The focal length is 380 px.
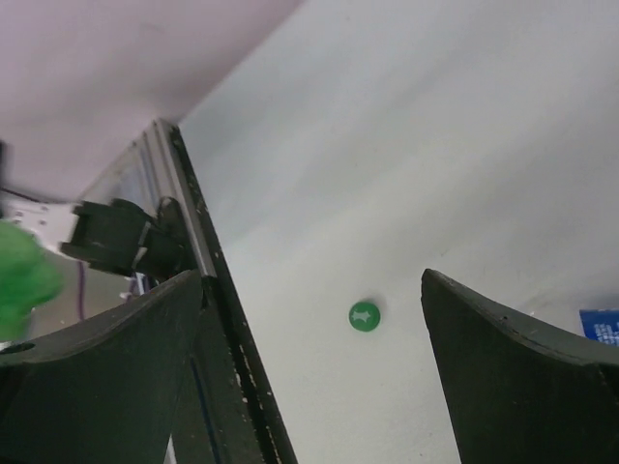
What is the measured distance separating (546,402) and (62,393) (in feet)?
0.289

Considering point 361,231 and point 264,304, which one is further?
point 264,304

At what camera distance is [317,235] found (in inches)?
17.75

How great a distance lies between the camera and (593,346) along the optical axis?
0.245 ft

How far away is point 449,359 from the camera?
11.8cm

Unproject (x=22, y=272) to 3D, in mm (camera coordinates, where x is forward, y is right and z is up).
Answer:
(156, -122, -16)

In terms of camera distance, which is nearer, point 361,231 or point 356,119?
point 361,231

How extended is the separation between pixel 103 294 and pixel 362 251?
464 mm

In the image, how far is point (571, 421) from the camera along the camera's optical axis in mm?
63

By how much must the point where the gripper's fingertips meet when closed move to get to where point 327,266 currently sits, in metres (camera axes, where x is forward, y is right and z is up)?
(0.281, 0.017, -0.019)

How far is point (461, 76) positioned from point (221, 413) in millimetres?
471

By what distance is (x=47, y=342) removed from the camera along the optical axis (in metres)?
0.080

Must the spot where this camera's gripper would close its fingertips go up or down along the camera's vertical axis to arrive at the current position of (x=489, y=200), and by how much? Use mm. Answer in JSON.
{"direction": "up", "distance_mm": 49}

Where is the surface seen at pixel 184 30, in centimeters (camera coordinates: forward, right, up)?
(62.1, -21.5, 33.8)

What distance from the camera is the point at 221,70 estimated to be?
2.295 feet

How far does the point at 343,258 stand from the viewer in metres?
0.423

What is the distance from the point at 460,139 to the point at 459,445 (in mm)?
347

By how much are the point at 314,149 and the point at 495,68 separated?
0.226 m

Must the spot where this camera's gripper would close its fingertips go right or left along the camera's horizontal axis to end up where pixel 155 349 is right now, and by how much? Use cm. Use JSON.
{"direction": "left", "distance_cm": 4.4}

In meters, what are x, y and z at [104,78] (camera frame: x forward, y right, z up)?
(0.629, -0.351, 0.262)

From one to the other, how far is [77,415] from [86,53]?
0.684 meters

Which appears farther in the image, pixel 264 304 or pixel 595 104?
pixel 264 304

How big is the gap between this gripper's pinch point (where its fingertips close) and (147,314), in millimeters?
65

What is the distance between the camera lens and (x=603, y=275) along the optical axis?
0.976 ft

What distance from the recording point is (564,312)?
0.303 metres

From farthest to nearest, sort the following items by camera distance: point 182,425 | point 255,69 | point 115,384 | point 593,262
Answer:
1. point 255,69
2. point 182,425
3. point 593,262
4. point 115,384

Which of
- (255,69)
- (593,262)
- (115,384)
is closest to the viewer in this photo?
(115,384)
